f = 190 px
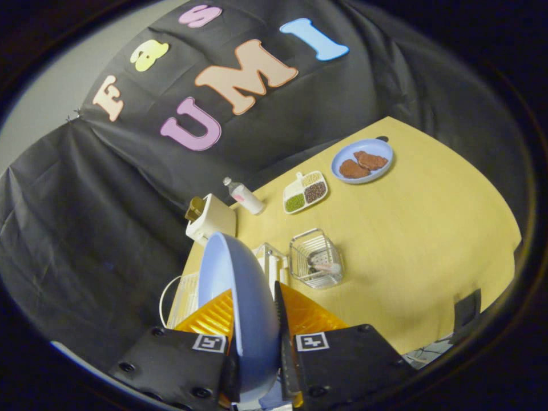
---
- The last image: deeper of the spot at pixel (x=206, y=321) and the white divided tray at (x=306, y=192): the white divided tray at (x=306, y=192)
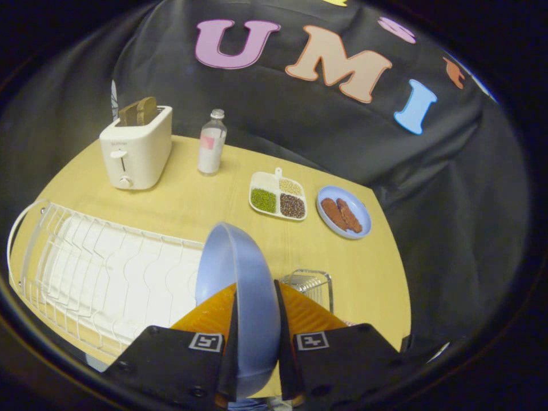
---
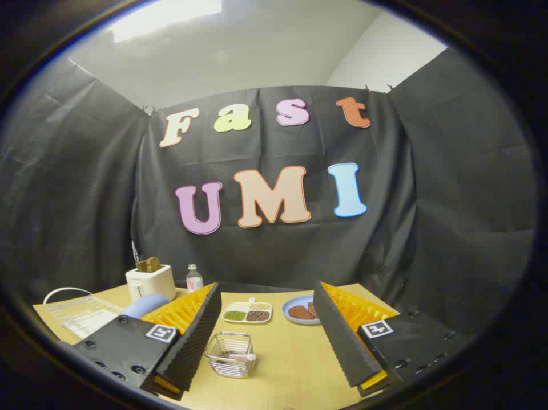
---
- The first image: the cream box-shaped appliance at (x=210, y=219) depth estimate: 616 mm
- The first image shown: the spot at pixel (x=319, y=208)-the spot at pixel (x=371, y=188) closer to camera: the spot at pixel (x=371, y=188)
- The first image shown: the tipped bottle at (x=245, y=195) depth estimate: 653 mm
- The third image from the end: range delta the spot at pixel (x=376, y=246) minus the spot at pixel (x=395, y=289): 89 mm
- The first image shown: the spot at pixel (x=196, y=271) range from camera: 690 mm
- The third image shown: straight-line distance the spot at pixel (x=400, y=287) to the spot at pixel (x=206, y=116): 1651 mm
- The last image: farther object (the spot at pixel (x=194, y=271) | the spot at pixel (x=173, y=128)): the spot at pixel (x=173, y=128)
